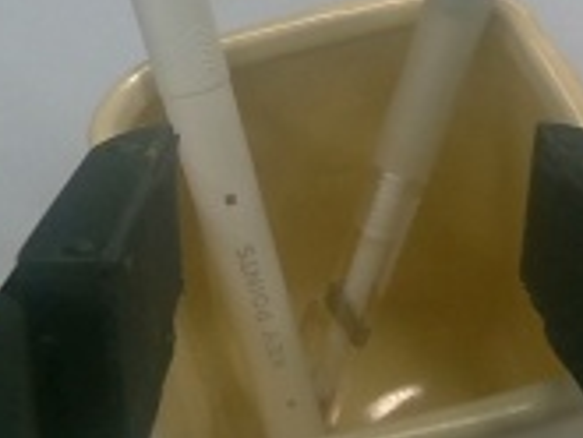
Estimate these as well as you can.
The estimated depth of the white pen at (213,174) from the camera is 5 inches.
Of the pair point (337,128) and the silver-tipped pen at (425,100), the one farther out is point (337,128).
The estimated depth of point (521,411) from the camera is 3 inches.
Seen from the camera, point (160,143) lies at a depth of 4 inches.
